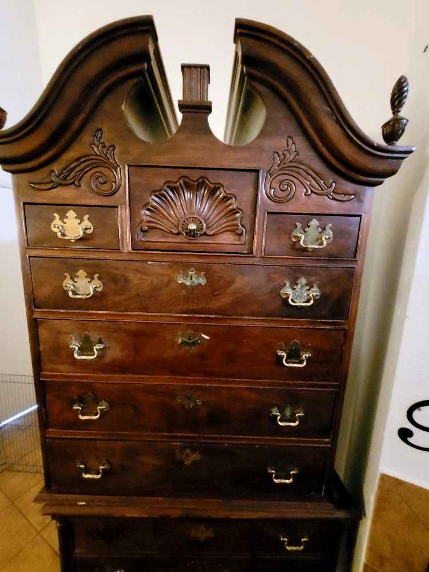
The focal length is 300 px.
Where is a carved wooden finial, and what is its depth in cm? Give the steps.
Pixel: (396, 107)
Edge pixels: (390, 144), (403, 75)
Span in the image = √((403 - 390)² + (144 - 75)²) = 70 px
Actual span ≈ 16.1 cm
Distance from the camera = focal length × actual span / span in the image = 300 × 16.1 / 70 = 69.0 cm
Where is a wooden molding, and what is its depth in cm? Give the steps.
Pixel: (308, 103)
Edge pixels: (235, 34), (386, 177)
Span in the image = √((386 - 235)² + (177 - 34)²) = 208 px
Actual span ≈ 48.2 cm
Distance from the camera = focal length × actual span / span in the image = 300 × 48.2 / 208 = 69.5 cm
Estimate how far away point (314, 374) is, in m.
0.85
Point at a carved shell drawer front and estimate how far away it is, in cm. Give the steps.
Pixel: (193, 209)
Edge pixels: (130, 206), (254, 211)
Span in the image = √((254 - 130)² + (211 - 206)²) = 124 px
Actual span ≈ 31.7 cm
Distance from the camera = focal length × actual span / span in the image = 300 × 31.7 / 124 = 76.7 cm
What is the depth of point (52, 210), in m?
0.76
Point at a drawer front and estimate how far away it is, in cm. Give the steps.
Pixel: (197, 297)
Edge pixels: (32, 283), (350, 294)
Span in the image = √((350 - 32)² + (294 - 283)²) = 318 px
Actual span ≈ 83.8 cm
Distance from the camera = focal length × actual span / span in the image = 300 × 83.8 / 318 = 79.1 cm
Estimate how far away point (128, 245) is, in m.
0.78
